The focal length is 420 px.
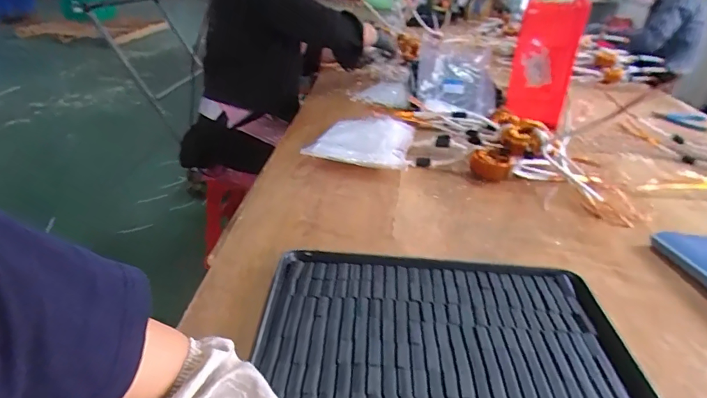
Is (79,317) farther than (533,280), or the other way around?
(533,280)

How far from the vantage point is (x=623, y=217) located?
0.733 metres

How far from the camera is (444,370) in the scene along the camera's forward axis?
423 mm

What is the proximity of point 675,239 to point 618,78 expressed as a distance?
1123 millimetres

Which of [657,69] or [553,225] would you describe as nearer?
[553,225]

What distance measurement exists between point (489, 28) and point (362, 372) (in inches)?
96.45

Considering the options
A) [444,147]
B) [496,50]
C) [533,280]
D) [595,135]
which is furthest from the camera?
[496,50]

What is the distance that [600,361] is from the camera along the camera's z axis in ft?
1.493

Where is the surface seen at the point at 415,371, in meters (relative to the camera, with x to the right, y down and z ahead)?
(0.063, 0.174, 0.429)

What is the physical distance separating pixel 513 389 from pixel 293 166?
584 mm

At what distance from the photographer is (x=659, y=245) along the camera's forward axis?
646 mm

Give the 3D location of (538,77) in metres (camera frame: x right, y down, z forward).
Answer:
(0.476, -0.311, 1.093)

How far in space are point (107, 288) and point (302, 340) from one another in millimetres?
225

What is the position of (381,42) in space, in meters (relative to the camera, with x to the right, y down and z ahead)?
(0.097, -0.554, 1.504)

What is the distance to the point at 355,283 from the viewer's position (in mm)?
531

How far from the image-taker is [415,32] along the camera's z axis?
8.008ft

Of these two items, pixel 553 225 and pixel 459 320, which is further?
pixel 553 225

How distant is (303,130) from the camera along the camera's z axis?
3.298 ft

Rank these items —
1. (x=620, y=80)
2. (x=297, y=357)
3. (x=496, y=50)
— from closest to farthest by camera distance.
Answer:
1. (x=297, y=357)
2. (x=620, y=80)
3. (x=496, y=50)

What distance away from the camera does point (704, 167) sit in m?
0.941

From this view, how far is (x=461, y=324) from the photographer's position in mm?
482

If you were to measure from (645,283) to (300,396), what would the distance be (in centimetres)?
50.2

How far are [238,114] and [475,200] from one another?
856mm
